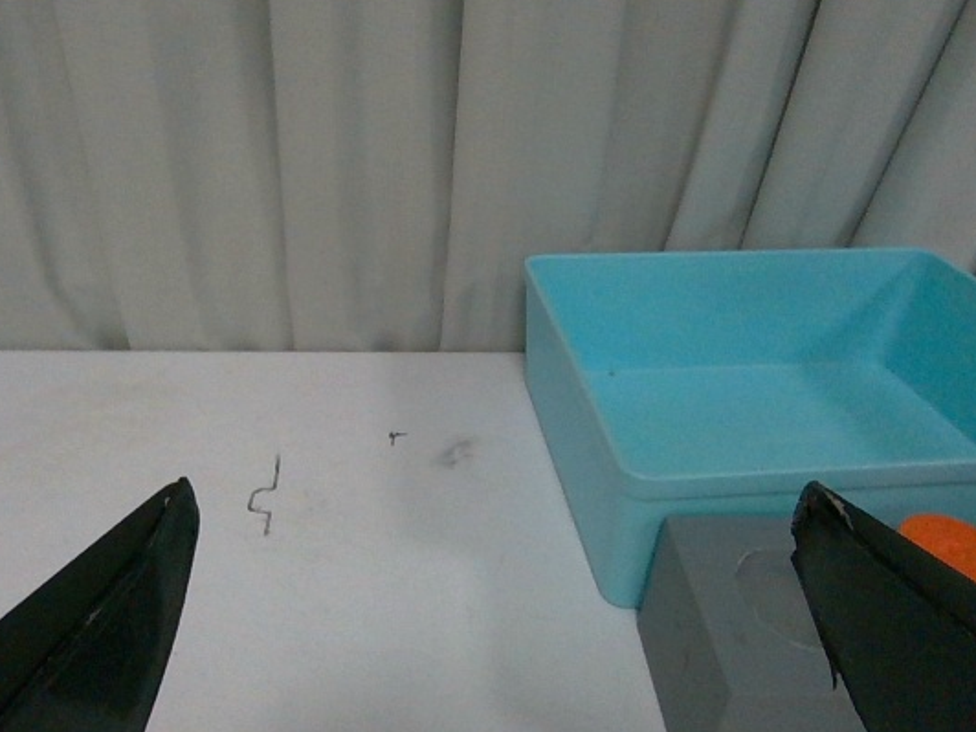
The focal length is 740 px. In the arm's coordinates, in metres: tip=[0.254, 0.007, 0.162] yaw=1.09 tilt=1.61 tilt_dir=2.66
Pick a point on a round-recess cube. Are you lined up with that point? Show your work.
Round-recess cube: at (734, 655)
Spot straight below the gripper: below the picture
Error right in the picture ≈ 0.120 m
Error up in the picture ≈ 0.110 m
Picture right, in the arm's axes = (cos(yaw), sin(yaw)) = (cos(1.09), sin(1.09)) = (0.462, 0.887)
Picture up, in the arm's axes = (-sin(yaw), cos(yaw)) = (-0.887, 0.462)
Move = error right · picture right + error up · picture up = 0.120 · (0.462, 0.887) + 0.110 · (-0.887, 0.462) = (-0.042, 0.157) m
Goal = tip + move = (0.254, 0.007) + (-0.042, 0.157) = (0.212, 0.164) m
Distance to move = √((-0.042)² + 0.157²) = 0.163 m
Lined up (within 0.02 m)? 0.163 ≥ 0.02, so no
